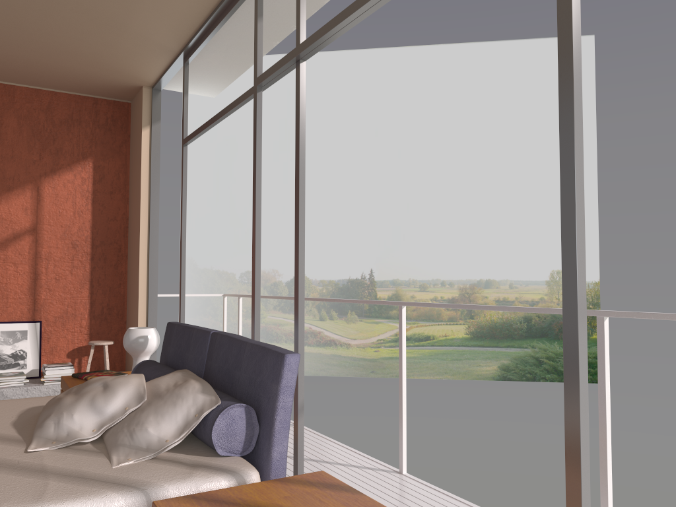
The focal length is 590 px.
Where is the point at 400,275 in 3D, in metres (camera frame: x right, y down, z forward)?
(2.36, 0.84, 22.19)

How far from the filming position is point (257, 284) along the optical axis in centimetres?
345

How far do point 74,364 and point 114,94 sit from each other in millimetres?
2809

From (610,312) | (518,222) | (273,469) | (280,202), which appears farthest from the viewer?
(280,202)

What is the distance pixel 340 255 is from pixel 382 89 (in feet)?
21.8

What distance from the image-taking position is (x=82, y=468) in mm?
1958

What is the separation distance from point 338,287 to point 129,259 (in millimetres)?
16585

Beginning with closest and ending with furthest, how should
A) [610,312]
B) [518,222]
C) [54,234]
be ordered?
[610,312]
[54,234]
[518,222]

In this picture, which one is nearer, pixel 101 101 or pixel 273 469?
pixel 273 469

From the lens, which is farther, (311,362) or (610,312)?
(311,362)

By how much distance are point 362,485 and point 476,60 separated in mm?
21389

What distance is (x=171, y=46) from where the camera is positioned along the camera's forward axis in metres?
4.87

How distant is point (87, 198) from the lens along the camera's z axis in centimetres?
606

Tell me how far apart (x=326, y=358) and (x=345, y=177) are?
6992mm

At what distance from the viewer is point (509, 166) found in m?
21.8

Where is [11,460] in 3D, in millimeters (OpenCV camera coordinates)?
(-1142, 724, 2049)

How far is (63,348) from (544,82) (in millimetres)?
20301

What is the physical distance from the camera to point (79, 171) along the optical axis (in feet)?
19.8

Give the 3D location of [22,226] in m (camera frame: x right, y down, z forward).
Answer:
(-3.10, -0.27, 5.75)

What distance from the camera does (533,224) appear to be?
21.5 metres

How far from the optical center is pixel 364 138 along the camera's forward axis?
74.4ft

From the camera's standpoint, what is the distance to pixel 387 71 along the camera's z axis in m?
22.7

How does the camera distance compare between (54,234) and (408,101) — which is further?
(408,101)
